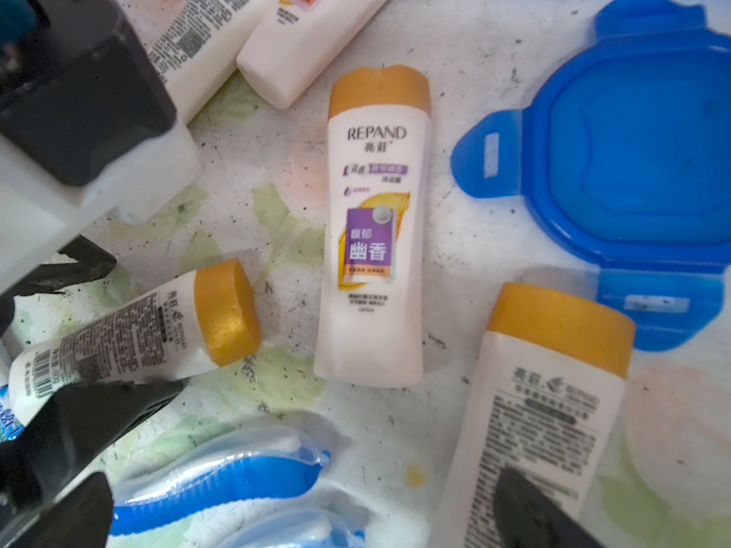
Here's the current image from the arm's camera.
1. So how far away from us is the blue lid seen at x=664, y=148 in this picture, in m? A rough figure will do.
0.16
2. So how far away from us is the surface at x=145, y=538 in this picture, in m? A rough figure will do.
0.16
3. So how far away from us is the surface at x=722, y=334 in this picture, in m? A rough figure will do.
0.15
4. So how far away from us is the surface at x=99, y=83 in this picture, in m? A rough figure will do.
0.07
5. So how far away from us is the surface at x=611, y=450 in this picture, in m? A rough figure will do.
0.15
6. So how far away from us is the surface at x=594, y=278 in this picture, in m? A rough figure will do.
0.16
